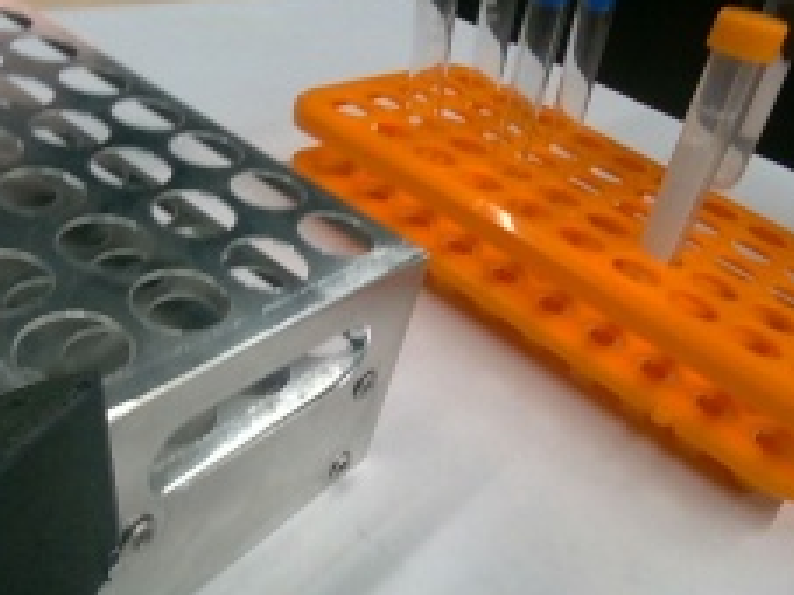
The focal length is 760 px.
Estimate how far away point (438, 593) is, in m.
0.199
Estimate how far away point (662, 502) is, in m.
0.247
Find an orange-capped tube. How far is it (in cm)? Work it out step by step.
Pixel: (743, 40)
Edges: (672, 260), (755, 11)
Apparent size = √((755 - 672)² + (260 - 11)²) = 262 px
Physical size ≈ 8.2 cm
Distance = focal length × physical size / apparent size = 760 × 8.2 / 262 = 23.8 cm
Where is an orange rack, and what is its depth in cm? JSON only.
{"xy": [736, 341], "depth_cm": 24.0}
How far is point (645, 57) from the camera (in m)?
0.697
